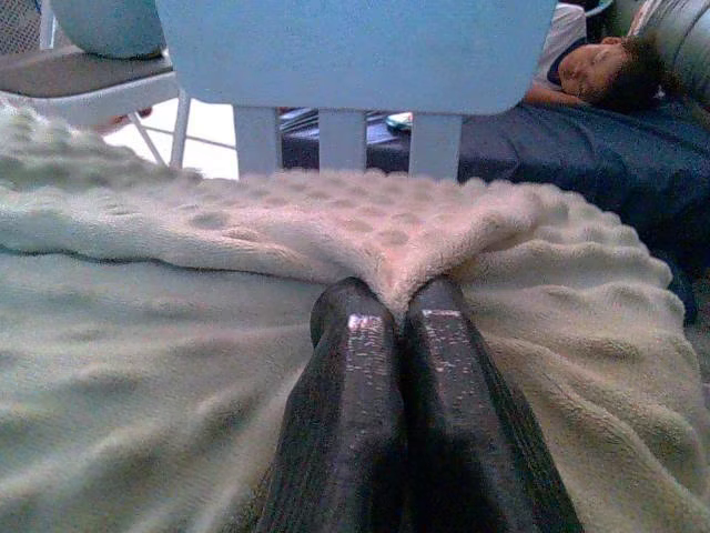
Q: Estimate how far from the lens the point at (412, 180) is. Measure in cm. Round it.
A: Estimated at 22 centimetres.
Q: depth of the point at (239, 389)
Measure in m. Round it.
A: 0.09 metres or so.
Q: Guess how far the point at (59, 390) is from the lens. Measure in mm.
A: Looks like 88 millimetres.
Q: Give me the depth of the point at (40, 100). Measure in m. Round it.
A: Looks like 0.61 metres.
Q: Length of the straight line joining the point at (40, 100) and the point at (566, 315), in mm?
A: Around 730 millimetres.
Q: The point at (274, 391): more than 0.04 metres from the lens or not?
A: Yep
